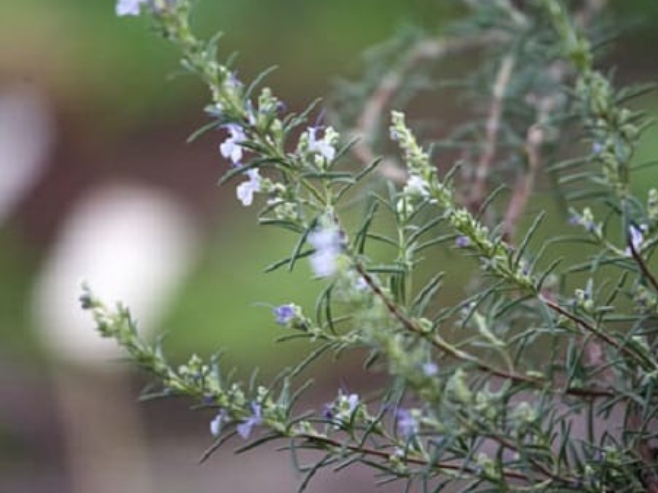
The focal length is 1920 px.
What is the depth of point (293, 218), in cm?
56.0
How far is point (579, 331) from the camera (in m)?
0.589
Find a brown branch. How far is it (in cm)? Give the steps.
Position in the image: (467, 356)
Opposite edges: (356, 269), (613, 394)
Span in the image = sqrt((613 - 356)^2 + (394 - 269)^2) = 286 px
Real span ≈ 8.4 cm
Distance from the camera = focal length * real span / span in the image = 1920 * 8.4 / 286 = 56.4 cm
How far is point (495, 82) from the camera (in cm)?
82.5
